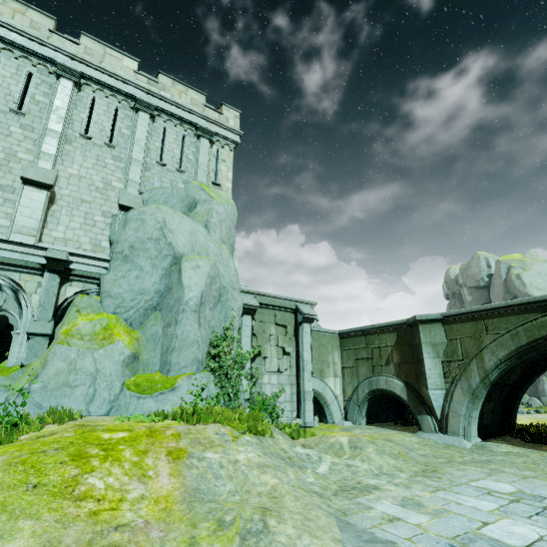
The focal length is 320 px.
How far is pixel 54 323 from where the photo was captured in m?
10.6

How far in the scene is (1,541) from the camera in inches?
133

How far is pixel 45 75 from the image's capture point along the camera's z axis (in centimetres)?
1309

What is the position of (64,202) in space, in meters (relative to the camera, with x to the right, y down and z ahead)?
(-8.04, -2.72, 11.92)

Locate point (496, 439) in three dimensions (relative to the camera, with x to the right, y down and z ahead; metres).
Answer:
(8.69, 6.52, 12.82)

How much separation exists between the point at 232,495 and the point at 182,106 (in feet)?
55.9

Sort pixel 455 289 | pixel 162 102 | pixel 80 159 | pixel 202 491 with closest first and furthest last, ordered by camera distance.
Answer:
pixel 202 491
pixel 80 159
pixel 162 102
pixel 455 289

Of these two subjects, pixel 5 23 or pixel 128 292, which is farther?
pixel 5 23

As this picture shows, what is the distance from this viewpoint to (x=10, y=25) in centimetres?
1248

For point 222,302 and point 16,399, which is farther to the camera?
point 222,302

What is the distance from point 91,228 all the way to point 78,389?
6.27 meters

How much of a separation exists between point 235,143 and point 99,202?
8.45m

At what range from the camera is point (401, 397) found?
14.4 metres

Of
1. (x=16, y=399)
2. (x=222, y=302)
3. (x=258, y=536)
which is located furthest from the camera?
(x=222, y=302)

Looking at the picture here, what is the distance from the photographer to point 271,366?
1476 cm

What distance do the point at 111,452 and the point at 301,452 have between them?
15.8 ft

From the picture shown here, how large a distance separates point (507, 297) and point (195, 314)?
4410cm

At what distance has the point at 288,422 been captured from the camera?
47.0 feet

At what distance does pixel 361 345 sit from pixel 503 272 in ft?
118

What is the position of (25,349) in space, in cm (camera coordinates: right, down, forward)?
(-772, 238, 951)

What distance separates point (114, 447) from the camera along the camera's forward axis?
5.59 metres

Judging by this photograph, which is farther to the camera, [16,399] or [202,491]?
[16,399]

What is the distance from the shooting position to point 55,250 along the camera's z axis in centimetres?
1089
